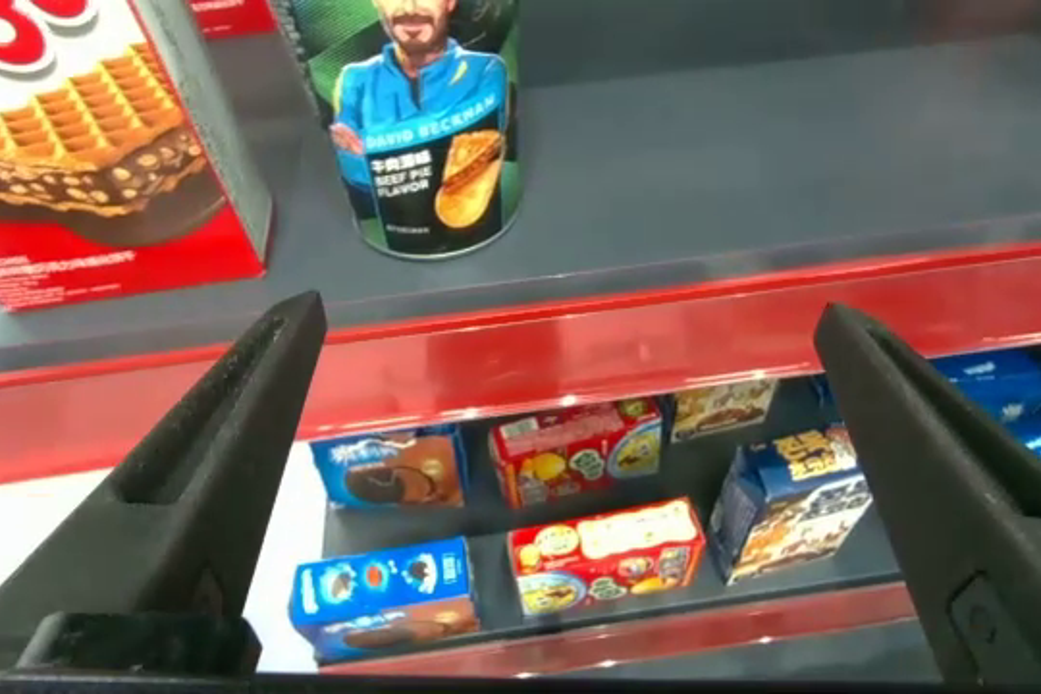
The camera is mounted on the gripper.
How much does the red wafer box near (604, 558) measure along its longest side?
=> around 15.0 centimetres
